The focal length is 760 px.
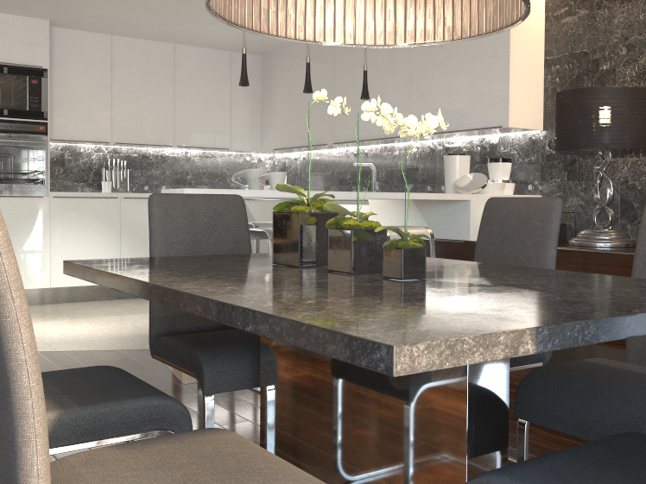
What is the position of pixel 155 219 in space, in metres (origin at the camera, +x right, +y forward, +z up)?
(-0.59, 2.73, 0.08)

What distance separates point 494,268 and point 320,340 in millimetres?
1075

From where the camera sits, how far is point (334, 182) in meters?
7.64

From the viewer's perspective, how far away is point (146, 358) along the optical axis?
4.62 metres

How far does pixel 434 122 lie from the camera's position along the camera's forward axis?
1.82 meters

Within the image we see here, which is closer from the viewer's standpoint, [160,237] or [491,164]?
[160,237]

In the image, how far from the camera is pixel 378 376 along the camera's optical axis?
5.80 feet

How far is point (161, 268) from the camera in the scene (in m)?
2.04

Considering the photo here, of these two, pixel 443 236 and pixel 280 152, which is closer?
pixel 443 236

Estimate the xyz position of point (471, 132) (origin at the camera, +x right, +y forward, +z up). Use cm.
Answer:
(111, 558, 82)

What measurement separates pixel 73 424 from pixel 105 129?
607 centimetres

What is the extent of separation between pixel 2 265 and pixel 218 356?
56.1 inches

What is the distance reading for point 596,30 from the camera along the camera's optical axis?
4921 mm

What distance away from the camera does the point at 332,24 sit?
6.72ft

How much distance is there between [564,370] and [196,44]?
6446mm

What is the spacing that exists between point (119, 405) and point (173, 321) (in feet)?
3.25

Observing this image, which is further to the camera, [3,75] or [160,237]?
[3,75]

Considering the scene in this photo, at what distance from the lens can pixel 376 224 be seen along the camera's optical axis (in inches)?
76.0

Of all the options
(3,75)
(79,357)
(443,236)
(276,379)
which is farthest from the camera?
(3,75)

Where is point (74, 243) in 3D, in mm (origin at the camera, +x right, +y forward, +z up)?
(-2213, 7043, -12)

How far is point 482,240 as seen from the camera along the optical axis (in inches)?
110

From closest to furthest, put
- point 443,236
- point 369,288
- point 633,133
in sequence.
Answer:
point 369,288, point 633,133, point 443,236

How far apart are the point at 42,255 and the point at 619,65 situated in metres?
5.02
